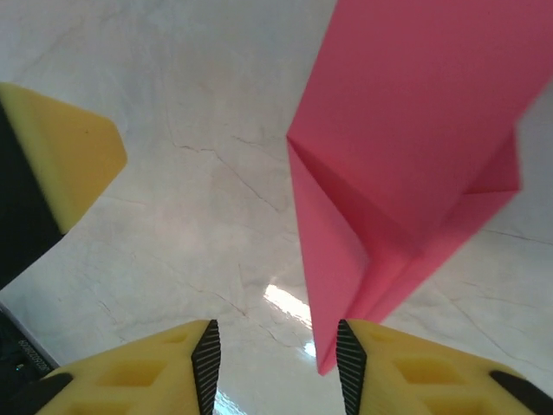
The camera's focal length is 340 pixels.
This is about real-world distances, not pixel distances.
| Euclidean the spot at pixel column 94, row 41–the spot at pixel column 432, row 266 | 29 centimeters |
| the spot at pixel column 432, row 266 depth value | 16 centimeters |
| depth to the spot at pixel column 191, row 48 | 22 centimeters |
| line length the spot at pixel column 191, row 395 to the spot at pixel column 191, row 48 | 21 centimeters |
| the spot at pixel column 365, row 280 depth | 16 centimeters |
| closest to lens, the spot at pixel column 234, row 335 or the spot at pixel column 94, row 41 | The spot at pixel column 234, row 335 |
